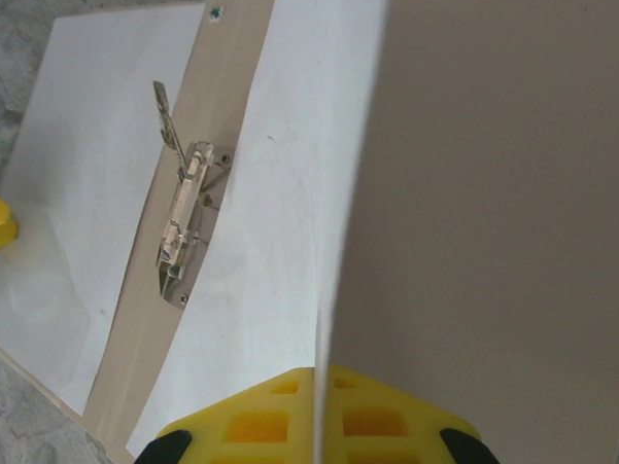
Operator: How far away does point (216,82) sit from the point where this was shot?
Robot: roughly 26.3 cm
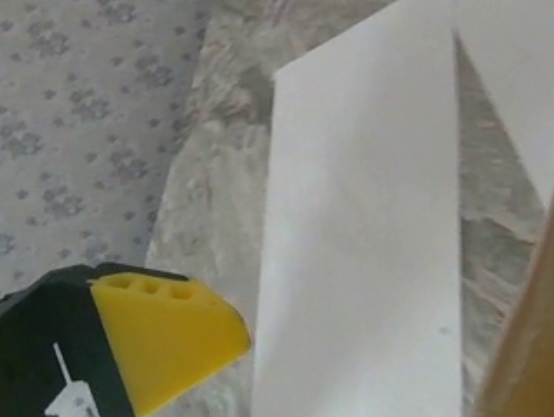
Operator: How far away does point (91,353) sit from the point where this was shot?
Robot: roughly 26.9 cm
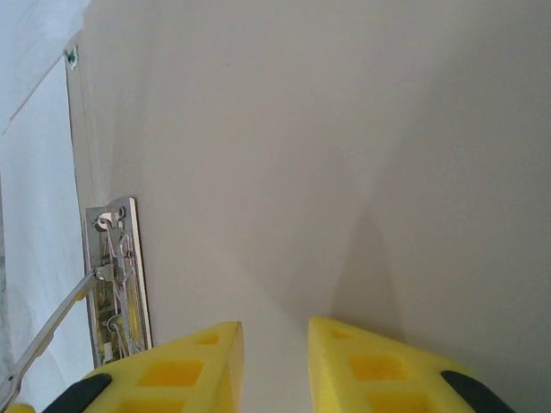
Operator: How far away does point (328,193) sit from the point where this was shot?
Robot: roughly 9.2 cm
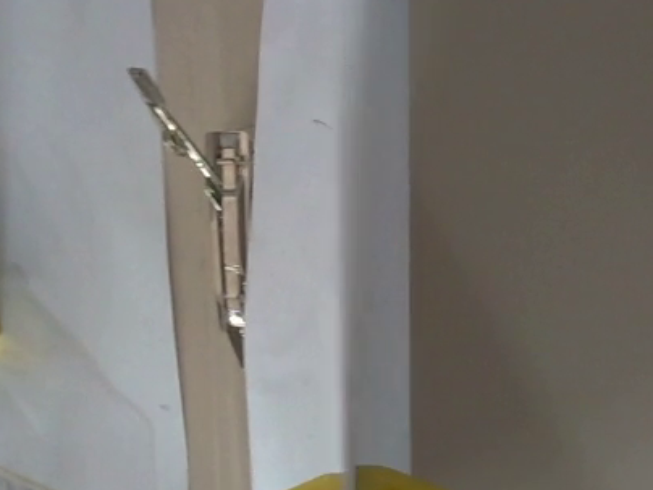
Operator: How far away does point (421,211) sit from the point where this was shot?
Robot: roughly 21.2 cm
